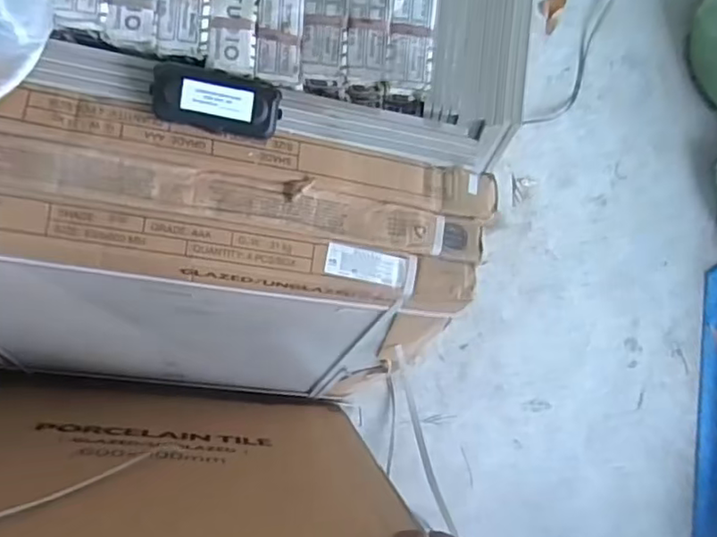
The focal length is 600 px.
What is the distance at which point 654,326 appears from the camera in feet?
4.293

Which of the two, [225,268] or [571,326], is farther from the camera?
[571,326]

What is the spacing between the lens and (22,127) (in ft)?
1.693

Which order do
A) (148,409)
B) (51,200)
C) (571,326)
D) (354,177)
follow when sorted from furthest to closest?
(571,326) > (148,409) > (354,177) > (51,200)

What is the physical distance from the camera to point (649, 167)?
130.2 centimetres

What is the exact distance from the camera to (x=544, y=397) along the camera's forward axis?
4.065ft

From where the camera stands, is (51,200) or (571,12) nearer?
(51,200)

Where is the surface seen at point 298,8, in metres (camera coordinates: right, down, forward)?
(-0.053, -0.235, 0.557)

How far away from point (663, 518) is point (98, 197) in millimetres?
1310

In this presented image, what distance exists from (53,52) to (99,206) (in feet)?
0.422

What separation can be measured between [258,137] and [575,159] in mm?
910

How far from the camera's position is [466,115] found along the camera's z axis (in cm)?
61.9

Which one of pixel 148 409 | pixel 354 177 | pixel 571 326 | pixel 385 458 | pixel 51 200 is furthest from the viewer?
pixel 571 326

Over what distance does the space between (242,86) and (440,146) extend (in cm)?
19.9

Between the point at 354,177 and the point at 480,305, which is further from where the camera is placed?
the point at 480,305

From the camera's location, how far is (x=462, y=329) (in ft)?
3.929

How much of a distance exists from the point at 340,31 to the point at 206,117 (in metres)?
0.150

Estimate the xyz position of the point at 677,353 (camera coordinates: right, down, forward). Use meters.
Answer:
(0.716, 0.192, 1.320)

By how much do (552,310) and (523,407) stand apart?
21.0cm

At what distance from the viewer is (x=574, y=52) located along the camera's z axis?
1.272 metres

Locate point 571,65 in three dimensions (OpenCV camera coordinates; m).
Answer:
(0.445, -0.423, 1.263)

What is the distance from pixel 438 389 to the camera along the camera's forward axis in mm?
1187

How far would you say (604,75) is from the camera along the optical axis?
1270mm
